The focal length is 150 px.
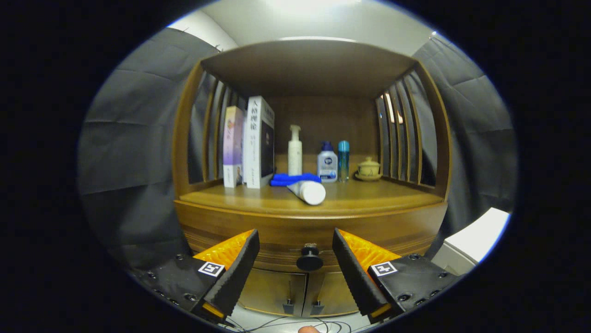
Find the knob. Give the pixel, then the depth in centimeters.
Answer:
(310,259), 16.8 centimeters

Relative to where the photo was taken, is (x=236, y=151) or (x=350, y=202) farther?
(x=236, y=151)

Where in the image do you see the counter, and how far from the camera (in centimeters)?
(369, 197), 27.5 centimeters

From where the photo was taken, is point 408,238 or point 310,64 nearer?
point 408,238

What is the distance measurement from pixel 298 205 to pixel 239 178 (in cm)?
22.2

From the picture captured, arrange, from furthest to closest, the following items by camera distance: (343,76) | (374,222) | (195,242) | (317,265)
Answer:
(343,76) > (195,242) > (374,222) > (317,265)

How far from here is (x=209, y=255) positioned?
0.082 metres

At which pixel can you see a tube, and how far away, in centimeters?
[309, 191], 23.4 centimeters

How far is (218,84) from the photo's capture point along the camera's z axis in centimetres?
32.6

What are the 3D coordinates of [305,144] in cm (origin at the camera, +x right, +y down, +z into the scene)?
(2.4, -11.8, 54.7)

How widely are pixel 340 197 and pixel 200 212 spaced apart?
0.259 meters

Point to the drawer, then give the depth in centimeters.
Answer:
(310, 231), 20.4 centimeters

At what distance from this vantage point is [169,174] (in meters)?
0.578

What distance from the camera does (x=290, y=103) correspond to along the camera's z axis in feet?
1.764

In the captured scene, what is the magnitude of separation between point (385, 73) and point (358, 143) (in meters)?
0.322

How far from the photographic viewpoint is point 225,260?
82 mm

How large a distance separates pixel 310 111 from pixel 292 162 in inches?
10.20

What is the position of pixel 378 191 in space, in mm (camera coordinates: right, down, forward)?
(187, 50, 319)

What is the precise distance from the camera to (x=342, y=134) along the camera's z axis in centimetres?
53.7

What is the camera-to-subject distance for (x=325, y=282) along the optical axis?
0.710 ft

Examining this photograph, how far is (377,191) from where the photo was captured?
0.319m
